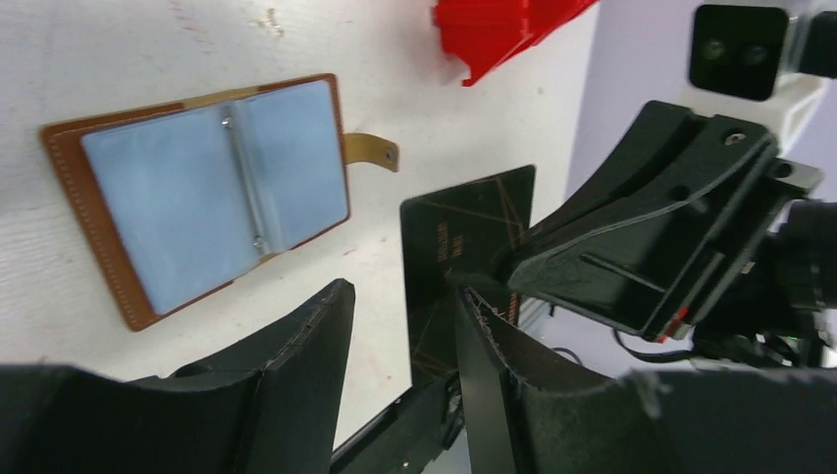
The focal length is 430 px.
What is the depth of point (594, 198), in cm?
18.2
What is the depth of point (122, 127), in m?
0.185
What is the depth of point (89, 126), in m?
0.179
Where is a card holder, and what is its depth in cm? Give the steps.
Location: (201, 178)
Opposite edges: (84, 232), (339, 115)
Apparent size = √((339 - 84)² + (232 - 115)²) = 281 px
True size ≈ 15.4 cm
Depth = focal length × true size / apparent size = 430 × 15.4 / 281 = 23.6 cm
